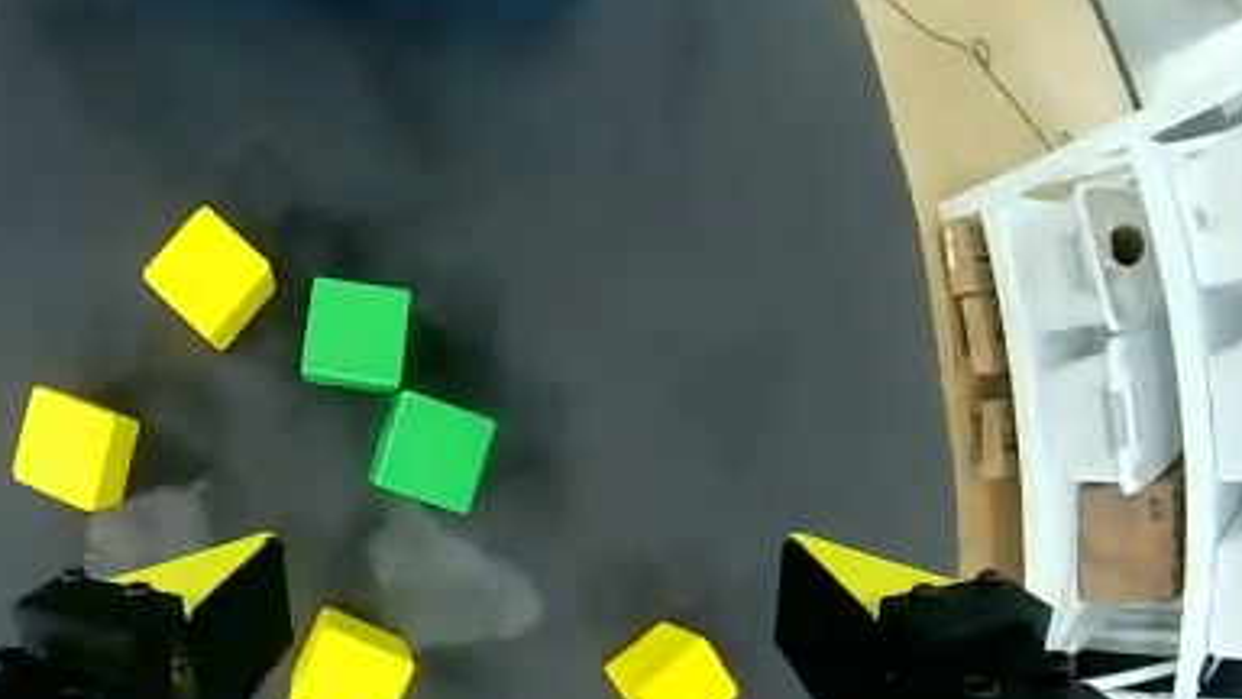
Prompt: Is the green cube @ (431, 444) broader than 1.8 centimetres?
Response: yep

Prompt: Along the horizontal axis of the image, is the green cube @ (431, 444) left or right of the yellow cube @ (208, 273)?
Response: right

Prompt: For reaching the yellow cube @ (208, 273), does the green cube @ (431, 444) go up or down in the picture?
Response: up

